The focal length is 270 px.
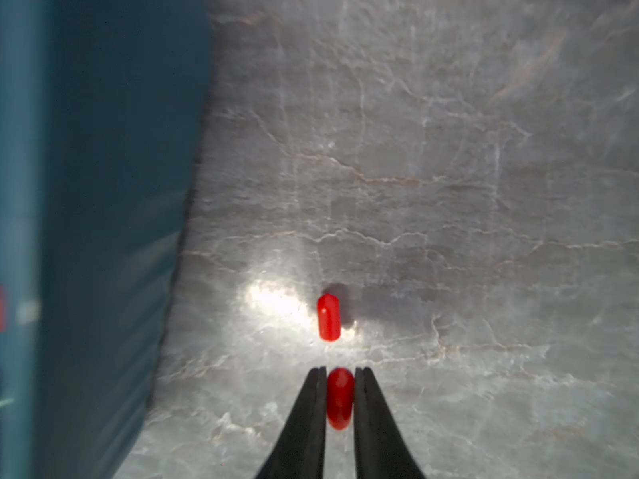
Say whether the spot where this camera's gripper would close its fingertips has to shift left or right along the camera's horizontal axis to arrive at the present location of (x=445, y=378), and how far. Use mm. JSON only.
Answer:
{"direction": "right", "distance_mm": 49}

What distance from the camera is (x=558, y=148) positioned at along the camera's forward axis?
89 mm

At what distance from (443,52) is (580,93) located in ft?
0.157

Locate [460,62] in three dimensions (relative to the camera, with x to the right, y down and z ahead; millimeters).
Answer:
(48, -56, 86)

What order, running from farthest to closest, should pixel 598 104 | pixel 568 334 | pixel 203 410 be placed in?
pixel 203 410 > pixel 568 334 > pixel 598 104

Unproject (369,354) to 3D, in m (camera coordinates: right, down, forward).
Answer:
(0.023, 0.048, 0.119)

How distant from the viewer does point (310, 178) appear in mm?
103

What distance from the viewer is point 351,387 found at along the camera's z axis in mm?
88

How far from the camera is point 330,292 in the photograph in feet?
0.373

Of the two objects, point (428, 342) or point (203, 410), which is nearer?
point (428, 342)

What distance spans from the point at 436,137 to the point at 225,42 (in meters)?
0.081

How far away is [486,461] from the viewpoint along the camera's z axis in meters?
0.127

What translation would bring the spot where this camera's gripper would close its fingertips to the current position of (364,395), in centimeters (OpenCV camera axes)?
(0.7, -0.4, -1.3)

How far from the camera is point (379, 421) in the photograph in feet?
0.232

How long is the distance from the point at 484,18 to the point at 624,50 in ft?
0.153

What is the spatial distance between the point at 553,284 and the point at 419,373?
0.064 metres

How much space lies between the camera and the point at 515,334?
108 mm

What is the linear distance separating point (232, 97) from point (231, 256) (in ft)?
0.187

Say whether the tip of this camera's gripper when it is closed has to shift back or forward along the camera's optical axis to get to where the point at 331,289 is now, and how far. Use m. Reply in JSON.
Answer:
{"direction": "forward", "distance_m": 0.017}

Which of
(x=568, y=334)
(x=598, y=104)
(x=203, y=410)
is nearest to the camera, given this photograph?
(x=598, y=104)

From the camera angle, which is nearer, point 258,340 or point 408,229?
point 408,229

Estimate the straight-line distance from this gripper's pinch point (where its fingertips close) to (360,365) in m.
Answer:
0.028

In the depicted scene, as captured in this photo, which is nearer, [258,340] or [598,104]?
[598,104]

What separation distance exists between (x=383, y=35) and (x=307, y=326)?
4.24 inches

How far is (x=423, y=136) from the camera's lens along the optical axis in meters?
0.094

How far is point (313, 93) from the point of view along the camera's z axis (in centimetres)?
9.5

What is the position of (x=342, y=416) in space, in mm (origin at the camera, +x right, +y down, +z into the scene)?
(8, 53, 86)
